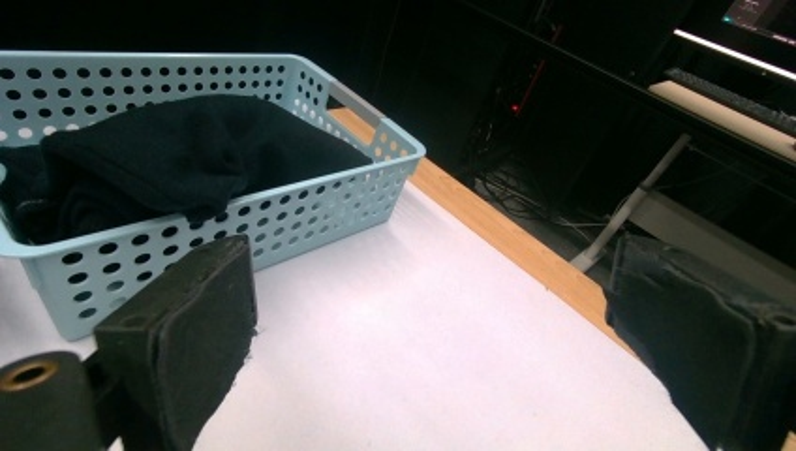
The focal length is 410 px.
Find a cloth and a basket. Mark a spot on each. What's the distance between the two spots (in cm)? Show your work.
Cloth: pixel (177, 155), depth ≈ 20.4 cm
Basket: pixel (64, 89), depth ≈ 32.7 cm
Offset across the image ≈ 17.4 cm
Depth offset = 32.7 - 20.4 = 12.3 cm
Distance = √(offset across the image² + depth offset²) = √(17.4² + 12.3²) = 21.3 cm
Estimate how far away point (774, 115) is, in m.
1.117
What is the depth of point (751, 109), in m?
1.116
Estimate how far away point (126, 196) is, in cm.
20.2
